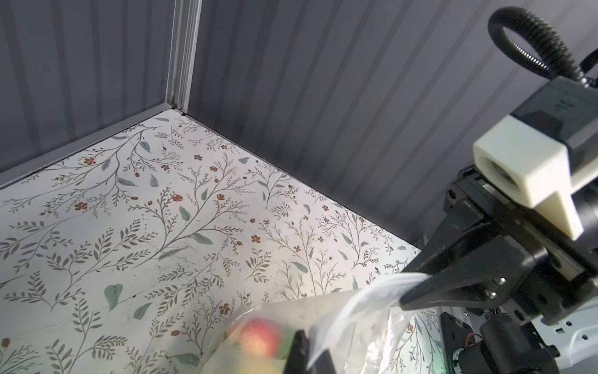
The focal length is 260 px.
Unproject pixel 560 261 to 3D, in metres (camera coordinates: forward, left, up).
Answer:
(0.153, -0.159, -0.042)

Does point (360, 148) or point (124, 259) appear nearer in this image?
point (124, 259)

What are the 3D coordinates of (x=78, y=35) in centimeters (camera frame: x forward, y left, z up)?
(40.7, 32.8, 21.0)

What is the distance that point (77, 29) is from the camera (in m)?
0.403

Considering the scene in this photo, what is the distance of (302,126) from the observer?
638 millimetres

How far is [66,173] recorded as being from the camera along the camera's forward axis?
41.1 centimetres

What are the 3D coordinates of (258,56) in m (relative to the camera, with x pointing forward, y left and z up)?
(0.586, 0.087, 0.266)

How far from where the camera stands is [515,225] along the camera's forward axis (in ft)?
0.552

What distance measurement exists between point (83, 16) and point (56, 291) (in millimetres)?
360

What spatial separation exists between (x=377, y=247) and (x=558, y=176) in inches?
19.09

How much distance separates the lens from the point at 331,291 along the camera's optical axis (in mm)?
451

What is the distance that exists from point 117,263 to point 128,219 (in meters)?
0.069

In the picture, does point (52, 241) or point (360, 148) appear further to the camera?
point (360, 148)

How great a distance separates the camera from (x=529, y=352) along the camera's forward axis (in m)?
0.338

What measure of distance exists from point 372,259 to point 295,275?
0.626ft

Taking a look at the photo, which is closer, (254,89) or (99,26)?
(99,26)

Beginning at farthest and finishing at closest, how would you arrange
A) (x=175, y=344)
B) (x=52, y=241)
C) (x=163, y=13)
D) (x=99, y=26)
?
(x=163, y=13)
(x=99, y=26)
(x=52, y=241)
(x=175, y=344)

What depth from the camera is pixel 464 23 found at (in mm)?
457

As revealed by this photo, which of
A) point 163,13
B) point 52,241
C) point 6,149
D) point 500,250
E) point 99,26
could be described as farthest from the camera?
point 163,13

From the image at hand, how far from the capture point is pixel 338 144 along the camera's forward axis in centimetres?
63.2

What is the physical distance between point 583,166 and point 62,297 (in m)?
0.455

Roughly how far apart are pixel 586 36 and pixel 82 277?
0.810 m

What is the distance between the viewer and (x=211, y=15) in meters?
0.575
